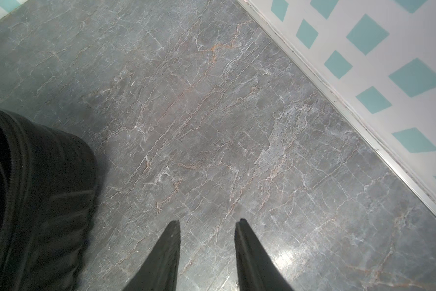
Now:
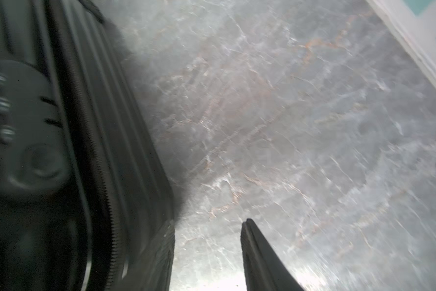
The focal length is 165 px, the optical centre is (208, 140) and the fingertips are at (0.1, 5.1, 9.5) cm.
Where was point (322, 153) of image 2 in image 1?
[237, 129]
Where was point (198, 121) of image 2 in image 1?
[132, 127]
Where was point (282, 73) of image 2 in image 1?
[197, 73]
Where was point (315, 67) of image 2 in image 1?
[220, 65]
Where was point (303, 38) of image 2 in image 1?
[208, 43]
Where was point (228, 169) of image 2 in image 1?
[166, 163]
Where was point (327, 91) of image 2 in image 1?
[232, 81]
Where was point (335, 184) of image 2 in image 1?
[249, 151]
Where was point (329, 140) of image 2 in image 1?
[240, 118]
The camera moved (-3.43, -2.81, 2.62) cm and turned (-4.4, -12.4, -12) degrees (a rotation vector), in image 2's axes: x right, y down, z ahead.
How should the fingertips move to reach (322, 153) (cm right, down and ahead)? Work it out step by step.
Same point in image 1: (237, 129)
Lens distortion: small
With the camera's turn undone = (237, 129) rotated by (4.4, 12.4, 12) degrees = (279, 126)
Shift in x = 279 − 322 = -43 px
Pixels from centre = 279 − 208 = 71 px
Depth = (focal length × move right − pixels from centre × move ahead) ÷ shift = (165 × (-3.43) − 71 × 2.62) ÷ (-43) = (-565.95 − 186.02) ÷ (-43) = -751.97 ÷ (-43) = 17.5 cm
Right of the camera ≈ 12.2 cm
Down from the camera ≈ 1.2 cm
Offset = (right, down, depth) − fingertips = (12.2, 1.2, 17.5) − (0.1, 5.1, 9.5) = (12.1, -3.9, 8.0) cm
Would the fingertips close on that exact spot? no
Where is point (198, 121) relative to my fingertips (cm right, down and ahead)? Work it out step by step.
Same point in image 1: (132, 127)
Lens distortion: small
With the camera's turn undone = (132, 127) rotated by (4.4, 12.4, 12) degrees = (176, 104)
Shift in x = 176 − 198 = -22 px
Pixels from centre = 176 − 208 = -32 px
Depth = (focal length × move right − pixels from centre × move ahead) ÷ shift = (165 × (-3.43) − (-32) × 2.62) ÷ (-22) = (-565.95 − (-83.84)) ÷ (-22) = -482.11 ÷ (-22) = 21.9 cm
Right of the camera = (x − centre x) × depth ÷ focal length = (198 − 208) × 21.9 ÷ 165 = -1.3 cm
Down from the camera = (y − centre y) × depth ÷ focal length = (121 − 140) × 21.9 ÷ 165 = -2.5 cm
Offset = (right, down, depth) − fingertips = (-1.3, -2.5, 21.9) − (0.1, 5.1, 9.5) = (-1.4, -7.6, 12.4) cm
Would the fingertips close on that exact spot? no
